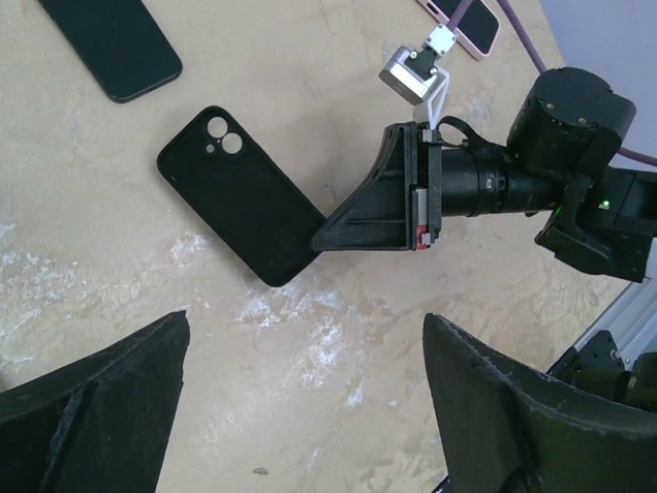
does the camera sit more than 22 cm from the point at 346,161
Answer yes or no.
Yes
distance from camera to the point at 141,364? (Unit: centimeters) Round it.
11
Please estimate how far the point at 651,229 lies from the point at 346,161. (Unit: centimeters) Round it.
27
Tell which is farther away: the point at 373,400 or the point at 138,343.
point at 373,400
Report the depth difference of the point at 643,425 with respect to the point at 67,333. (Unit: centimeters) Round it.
-27
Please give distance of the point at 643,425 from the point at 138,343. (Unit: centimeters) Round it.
10
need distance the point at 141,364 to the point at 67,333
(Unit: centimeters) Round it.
27
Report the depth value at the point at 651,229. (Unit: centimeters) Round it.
31
